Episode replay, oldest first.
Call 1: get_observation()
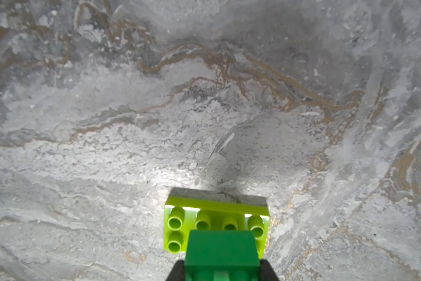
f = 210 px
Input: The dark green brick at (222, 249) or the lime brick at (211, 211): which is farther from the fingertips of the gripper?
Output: The lime brick.
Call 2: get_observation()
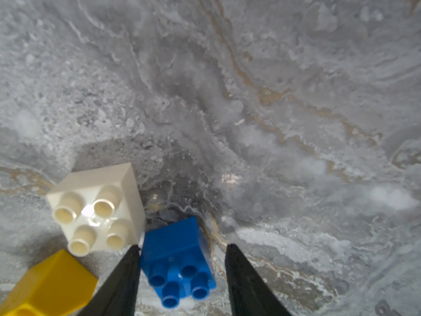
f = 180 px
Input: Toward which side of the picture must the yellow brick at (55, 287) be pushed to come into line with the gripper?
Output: Right.
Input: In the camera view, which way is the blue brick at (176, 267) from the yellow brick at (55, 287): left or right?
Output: Right.
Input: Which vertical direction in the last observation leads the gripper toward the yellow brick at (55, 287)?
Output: Down.
